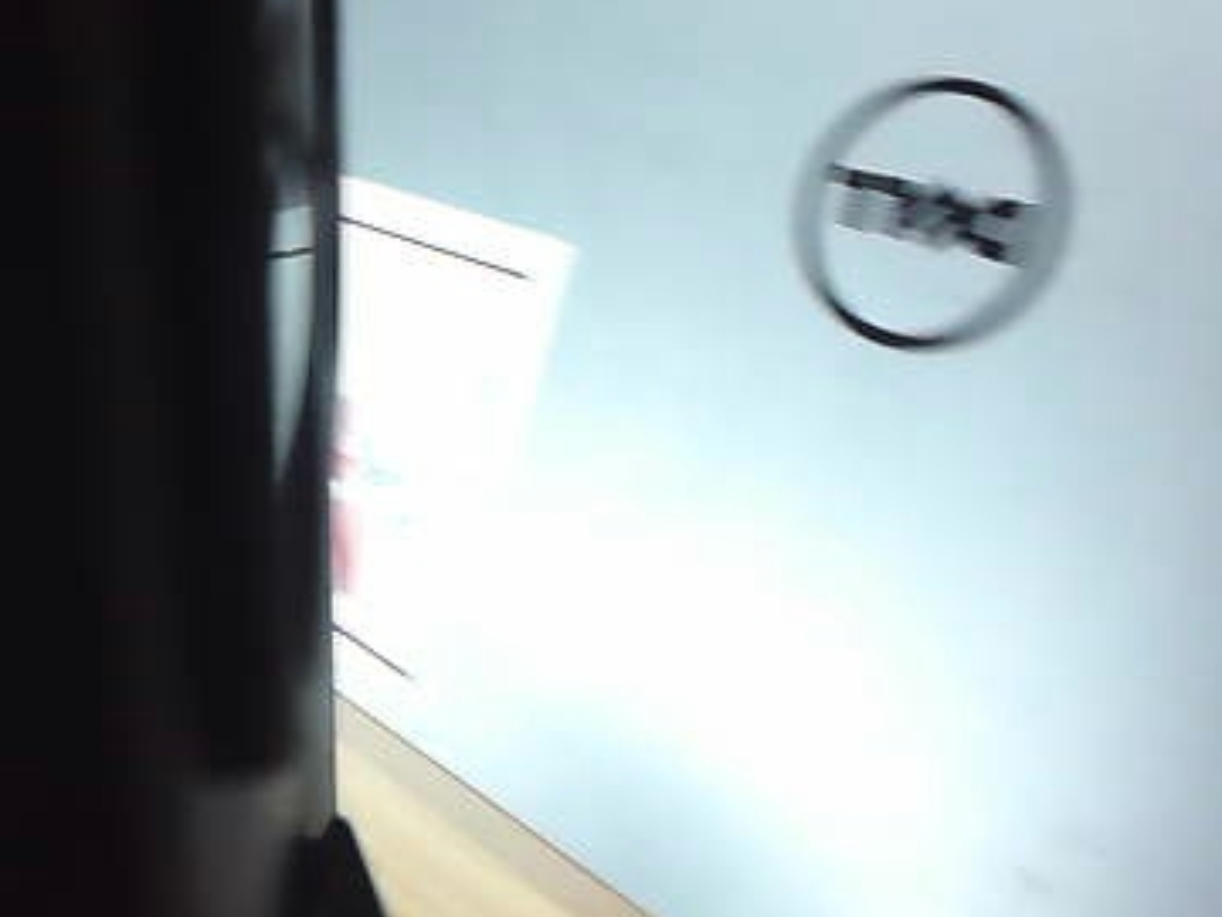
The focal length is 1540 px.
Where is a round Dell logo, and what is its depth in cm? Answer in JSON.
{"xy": [921, 259], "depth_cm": 22.3}
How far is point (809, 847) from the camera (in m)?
0.220
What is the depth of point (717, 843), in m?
0.231
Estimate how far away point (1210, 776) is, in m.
0.184
